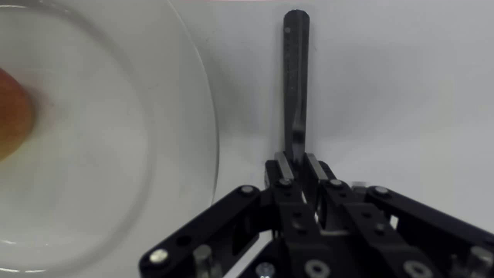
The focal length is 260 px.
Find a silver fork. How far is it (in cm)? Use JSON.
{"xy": [295, 77], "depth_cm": 15.8}
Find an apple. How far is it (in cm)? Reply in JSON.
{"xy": [13, 112], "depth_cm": 13.9}
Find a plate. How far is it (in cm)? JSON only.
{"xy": [181, 97], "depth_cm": 15.0}
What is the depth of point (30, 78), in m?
0.162
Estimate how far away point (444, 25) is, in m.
0.159
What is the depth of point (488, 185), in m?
0.166
